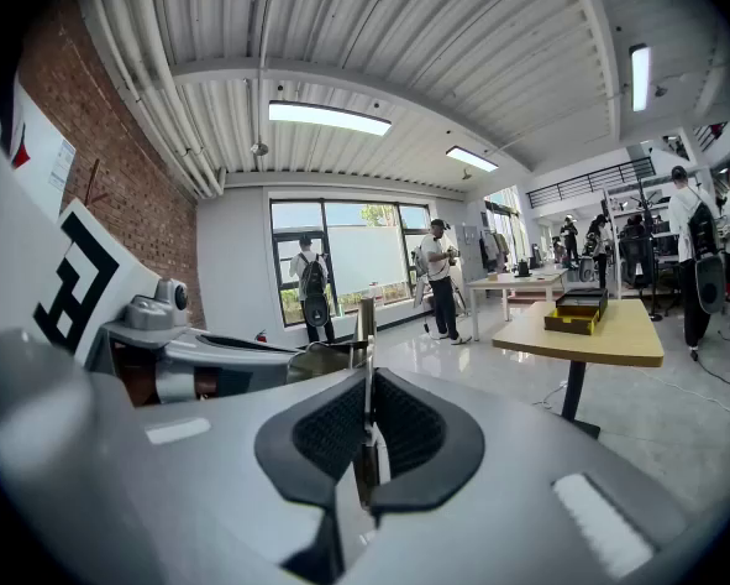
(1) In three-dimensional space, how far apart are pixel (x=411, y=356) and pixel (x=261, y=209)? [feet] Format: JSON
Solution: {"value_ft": 25.6}
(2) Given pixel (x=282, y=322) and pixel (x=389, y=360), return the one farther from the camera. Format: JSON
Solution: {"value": "pixel (x=282, y=322)"}
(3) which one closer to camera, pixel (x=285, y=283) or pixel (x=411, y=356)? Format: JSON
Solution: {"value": "pixel (x=411, y=356)"}
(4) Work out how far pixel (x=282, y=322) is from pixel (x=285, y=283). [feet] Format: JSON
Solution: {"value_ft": 5.3}
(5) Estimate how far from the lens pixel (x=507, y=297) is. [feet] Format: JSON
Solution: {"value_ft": 20.5}
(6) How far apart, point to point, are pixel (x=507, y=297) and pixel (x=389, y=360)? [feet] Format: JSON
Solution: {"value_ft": 17.0}
